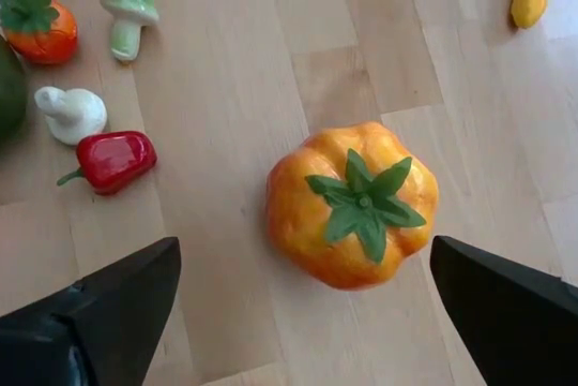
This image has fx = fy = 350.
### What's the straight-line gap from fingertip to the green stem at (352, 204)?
1.8 in.

